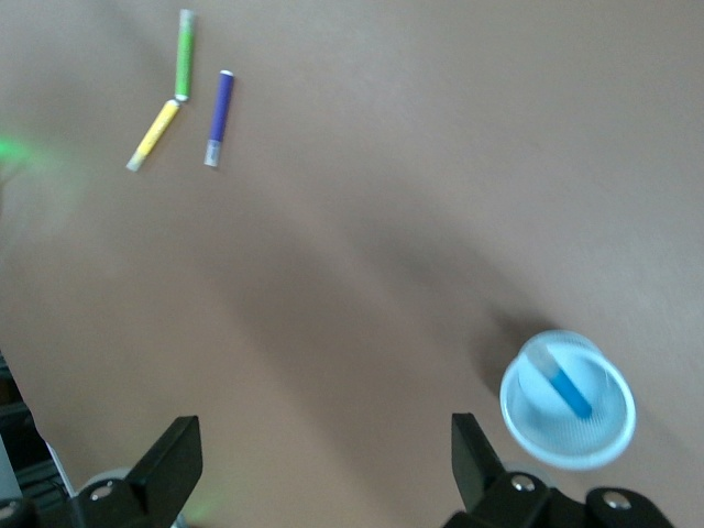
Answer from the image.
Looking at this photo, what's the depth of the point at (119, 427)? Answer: about 668 mm
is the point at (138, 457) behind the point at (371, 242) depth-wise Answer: yes
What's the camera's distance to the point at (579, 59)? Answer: about 403 mm
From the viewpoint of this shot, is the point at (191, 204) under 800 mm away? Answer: yes
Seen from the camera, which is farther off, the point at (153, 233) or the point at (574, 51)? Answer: the point at (153, 233)
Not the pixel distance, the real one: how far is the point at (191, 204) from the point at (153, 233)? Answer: about 90 mm
